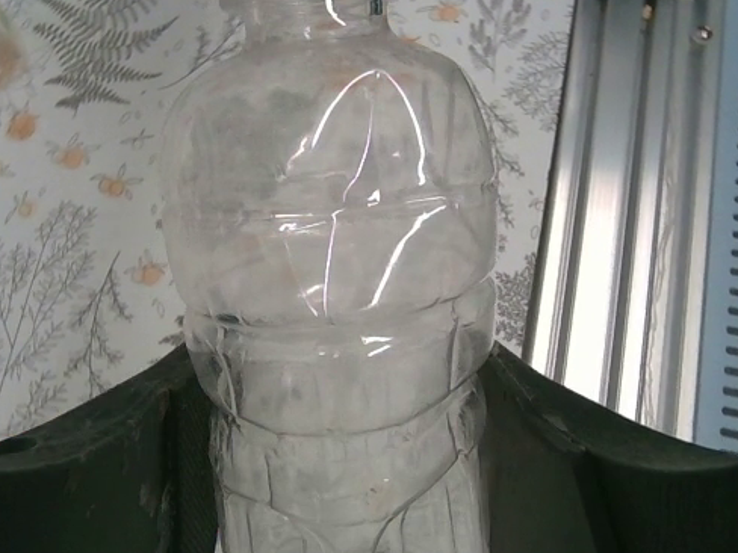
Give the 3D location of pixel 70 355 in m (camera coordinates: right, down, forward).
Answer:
(-0.171, 0.045, 0.332)

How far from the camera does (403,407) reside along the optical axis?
0.301ft

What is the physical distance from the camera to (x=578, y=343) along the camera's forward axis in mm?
330

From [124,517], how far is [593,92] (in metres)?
0.366

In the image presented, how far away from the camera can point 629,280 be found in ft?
1.109

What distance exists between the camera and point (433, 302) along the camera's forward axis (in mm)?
91

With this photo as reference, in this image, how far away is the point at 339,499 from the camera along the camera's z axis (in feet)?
0.307

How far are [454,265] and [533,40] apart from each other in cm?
33.3

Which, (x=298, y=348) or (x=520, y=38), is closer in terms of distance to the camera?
(x=298, y=348)

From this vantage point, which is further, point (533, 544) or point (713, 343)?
point (713, 343)

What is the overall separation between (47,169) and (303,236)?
34.0 centimetres

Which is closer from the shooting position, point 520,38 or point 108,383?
point 108,383

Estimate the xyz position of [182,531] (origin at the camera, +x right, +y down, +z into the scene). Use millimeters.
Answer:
(-31, 43, 99)

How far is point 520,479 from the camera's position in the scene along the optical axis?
9.0 centimetres

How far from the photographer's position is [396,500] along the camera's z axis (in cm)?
9.5

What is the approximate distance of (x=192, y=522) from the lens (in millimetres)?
105

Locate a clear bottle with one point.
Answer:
(336, 233)

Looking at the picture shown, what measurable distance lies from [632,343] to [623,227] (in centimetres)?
6.7
